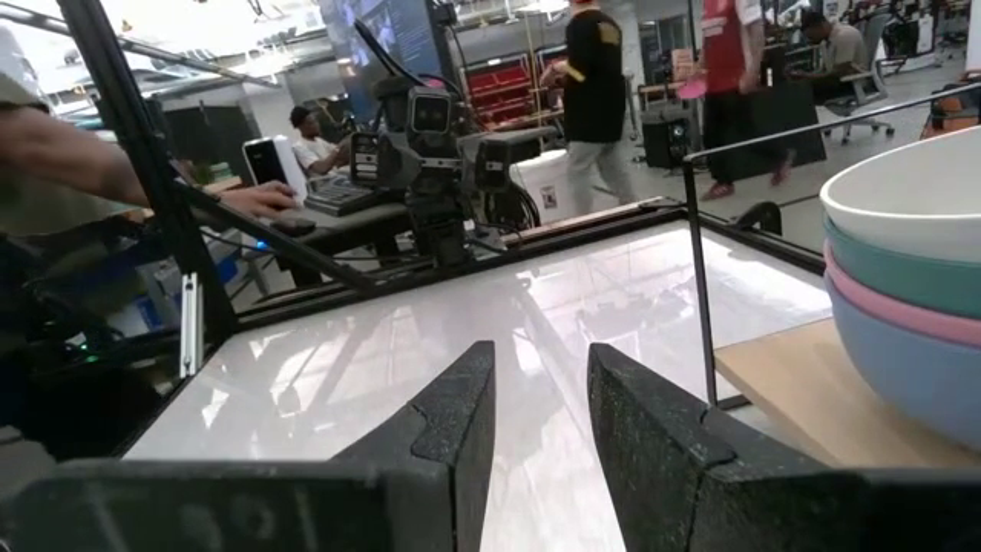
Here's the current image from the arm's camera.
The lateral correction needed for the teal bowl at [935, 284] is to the right.
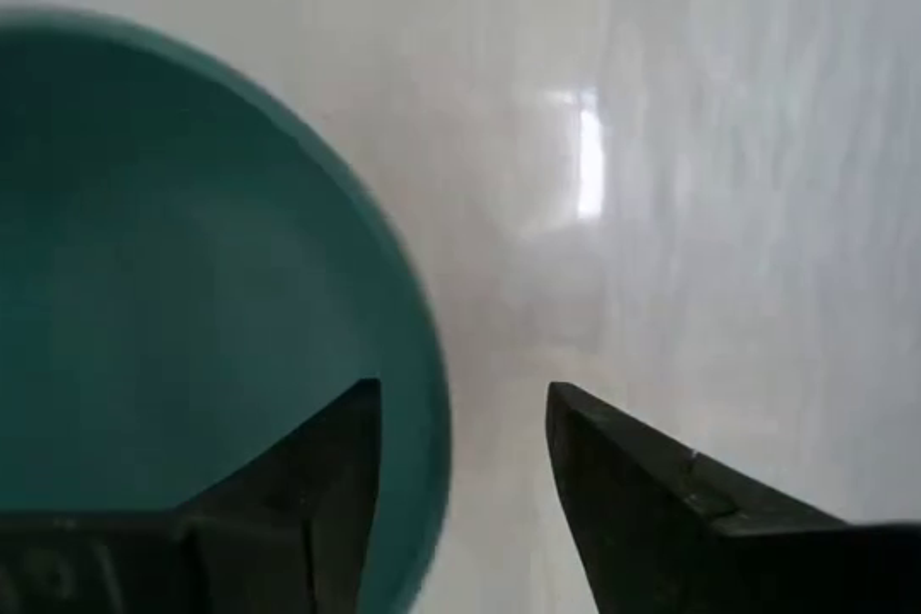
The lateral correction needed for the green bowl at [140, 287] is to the left.
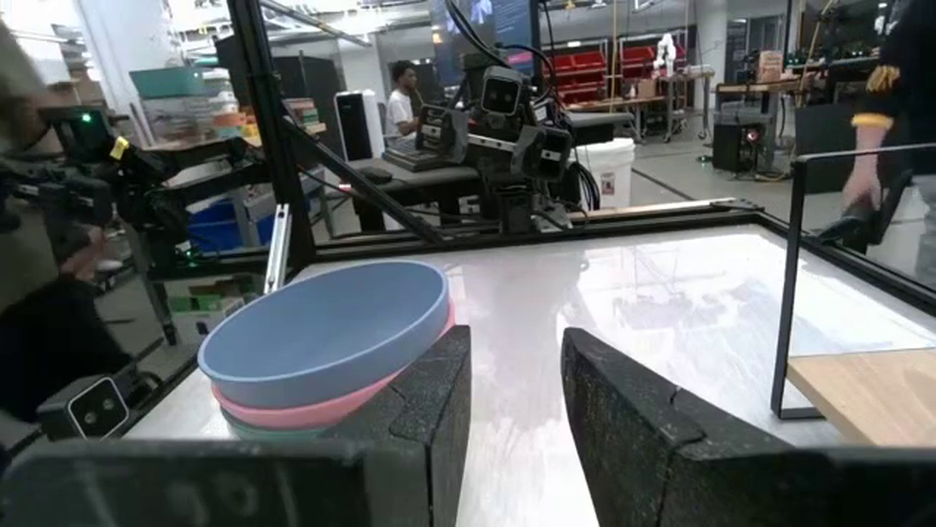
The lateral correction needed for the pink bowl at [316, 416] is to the left.
